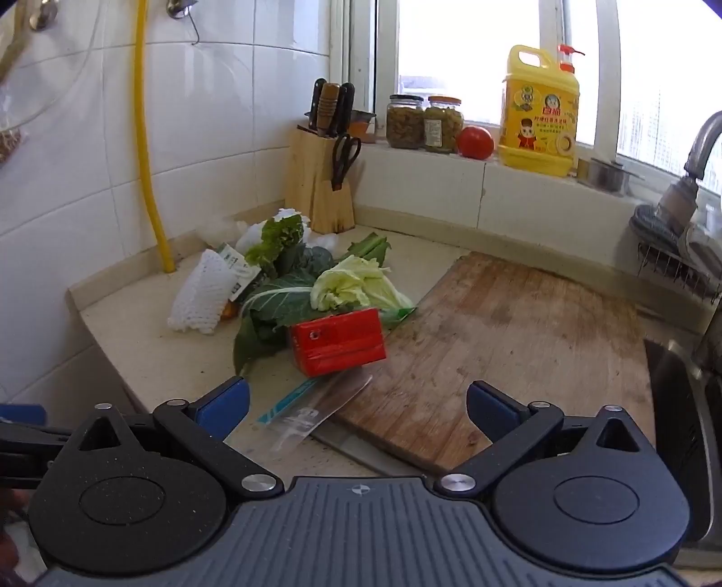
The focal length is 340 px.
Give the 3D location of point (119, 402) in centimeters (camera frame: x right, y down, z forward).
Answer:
(-47.9, 19.0, 52.4)

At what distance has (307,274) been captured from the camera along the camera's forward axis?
372 mm

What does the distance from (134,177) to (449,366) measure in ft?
1.841

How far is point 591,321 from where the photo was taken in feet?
1.211

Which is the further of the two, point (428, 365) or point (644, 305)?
point (644, 305)

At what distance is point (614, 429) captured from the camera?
2.70 inches

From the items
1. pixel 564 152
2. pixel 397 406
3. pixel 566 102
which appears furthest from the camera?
pixel 564 152

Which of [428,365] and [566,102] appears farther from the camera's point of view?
[566,102]

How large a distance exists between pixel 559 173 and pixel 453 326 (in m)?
0.387

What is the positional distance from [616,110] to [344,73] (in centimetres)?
66.3

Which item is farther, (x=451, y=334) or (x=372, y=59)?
(x=372, y=59)

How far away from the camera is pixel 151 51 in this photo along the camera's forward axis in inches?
14.28

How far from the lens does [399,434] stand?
0.240 m

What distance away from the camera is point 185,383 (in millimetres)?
306

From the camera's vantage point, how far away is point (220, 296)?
0.382 m

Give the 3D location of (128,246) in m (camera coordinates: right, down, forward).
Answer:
(-0.407, -0.104, 0.484)

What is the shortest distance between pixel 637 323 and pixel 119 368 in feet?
2.219

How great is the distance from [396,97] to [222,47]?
1.226 ft

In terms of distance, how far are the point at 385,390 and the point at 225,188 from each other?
0.556 m

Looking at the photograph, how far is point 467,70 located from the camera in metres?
0.592

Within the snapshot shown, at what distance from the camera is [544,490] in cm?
5.0

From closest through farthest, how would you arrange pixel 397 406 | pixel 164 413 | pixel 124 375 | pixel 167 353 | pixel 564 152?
pixel 164 413 → pixel 397 406 → pixel 124 375 → pixel 167 353 → pixel 564 152

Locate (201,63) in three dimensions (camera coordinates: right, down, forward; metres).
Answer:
(-0.298, -0.453, 0.456)
